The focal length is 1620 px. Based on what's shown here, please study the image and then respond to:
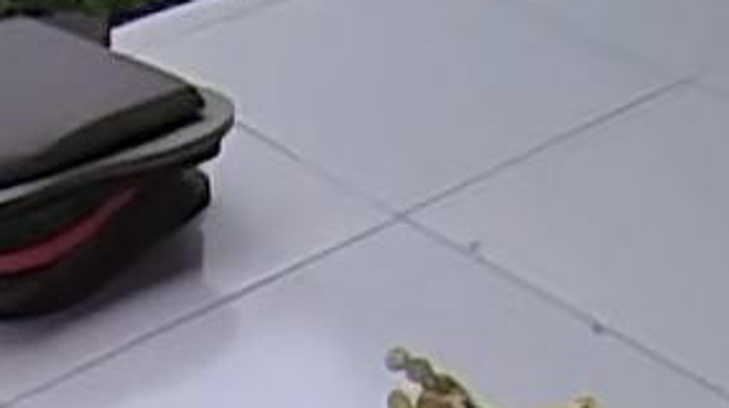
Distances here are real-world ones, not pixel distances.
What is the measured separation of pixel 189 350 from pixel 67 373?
0.102 meters

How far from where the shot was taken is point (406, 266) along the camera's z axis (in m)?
1.285

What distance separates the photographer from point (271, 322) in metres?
1.237

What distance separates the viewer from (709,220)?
1461 millimetres

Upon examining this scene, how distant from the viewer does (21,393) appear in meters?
1.100

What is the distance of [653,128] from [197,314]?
458mm

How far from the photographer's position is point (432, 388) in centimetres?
78.3

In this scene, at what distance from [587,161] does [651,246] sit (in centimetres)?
10.9

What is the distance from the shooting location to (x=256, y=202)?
52.67 inches

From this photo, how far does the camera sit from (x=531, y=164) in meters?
1.355

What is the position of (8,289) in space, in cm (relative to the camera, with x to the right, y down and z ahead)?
(-25.5, 6.1, 116.2)

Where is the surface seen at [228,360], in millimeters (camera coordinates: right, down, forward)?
(-102, 117, 1212)

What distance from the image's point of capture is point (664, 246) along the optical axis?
1440 mm

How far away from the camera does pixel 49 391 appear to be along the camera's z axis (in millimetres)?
1110

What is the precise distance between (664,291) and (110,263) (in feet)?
1.688

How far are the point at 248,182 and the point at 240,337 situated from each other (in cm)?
17.7

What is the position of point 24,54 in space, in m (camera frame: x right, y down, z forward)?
(-0.272, -0.119, 1.300)

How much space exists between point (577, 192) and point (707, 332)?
0.221 m
